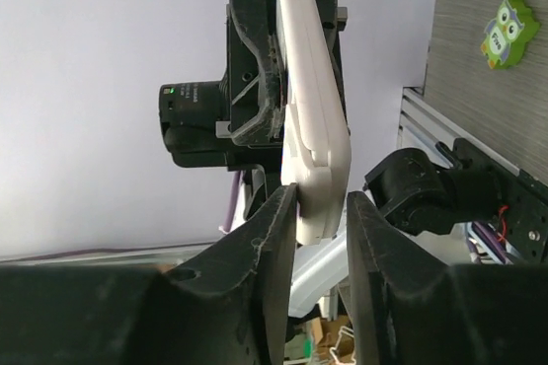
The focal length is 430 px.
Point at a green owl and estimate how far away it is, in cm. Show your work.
Location: (510, 30)
Opposite edges: (489, 66), (526, 5)
Size in pixels = sqrt((526 - 489)^2 + (66 - 5)^2) = 71 px
True size ≈ 7.1 cm
Depth = focal length * true size / size in pixels = 430 * 7.1 / 71 = 43.0 cm
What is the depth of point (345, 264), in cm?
50.1
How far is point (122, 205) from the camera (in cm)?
74.5
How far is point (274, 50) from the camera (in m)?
0.207
